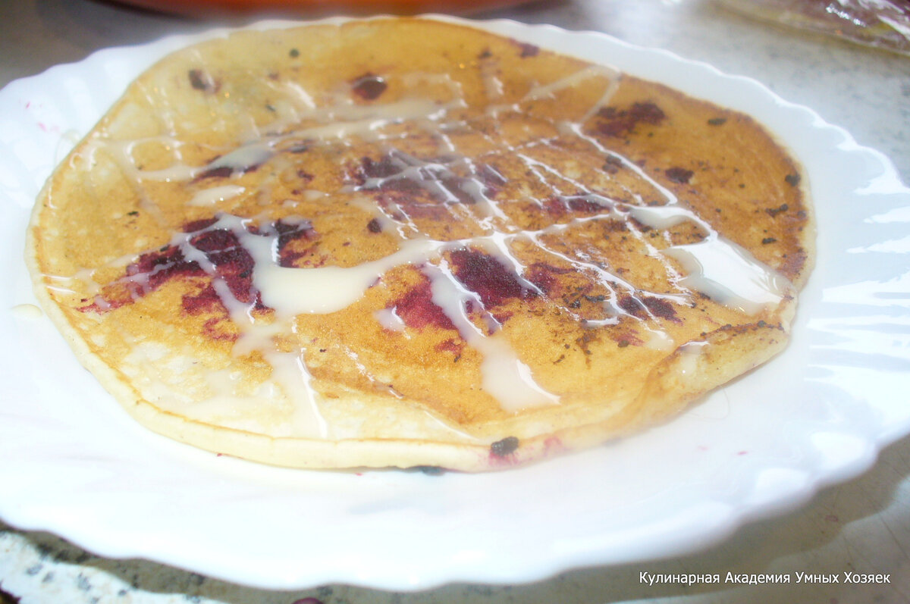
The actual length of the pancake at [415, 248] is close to 18.5 cm.
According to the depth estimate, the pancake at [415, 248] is 18.0 cm from the camera.
